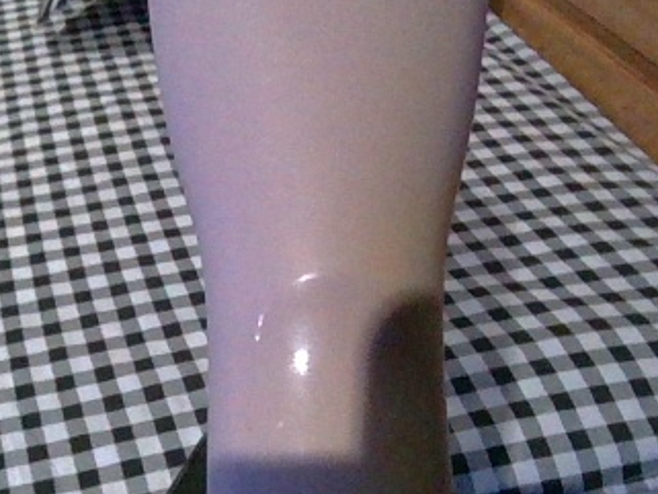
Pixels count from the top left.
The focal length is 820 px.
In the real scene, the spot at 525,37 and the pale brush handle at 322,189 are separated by 28.2 in, point to point.
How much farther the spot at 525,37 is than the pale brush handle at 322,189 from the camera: 26.5 in.
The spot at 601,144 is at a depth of 24.6 in.
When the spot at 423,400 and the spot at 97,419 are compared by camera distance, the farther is the spot at 97,419.
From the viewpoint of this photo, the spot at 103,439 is 15.7 in away.
